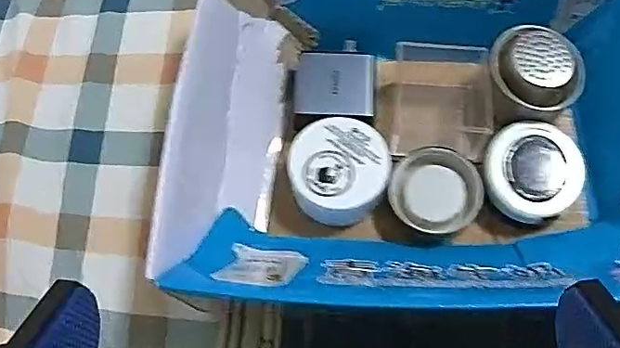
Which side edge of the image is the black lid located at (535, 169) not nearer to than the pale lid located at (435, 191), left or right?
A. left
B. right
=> A. left
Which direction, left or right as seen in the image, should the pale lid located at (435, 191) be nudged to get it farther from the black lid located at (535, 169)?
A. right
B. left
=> B. left
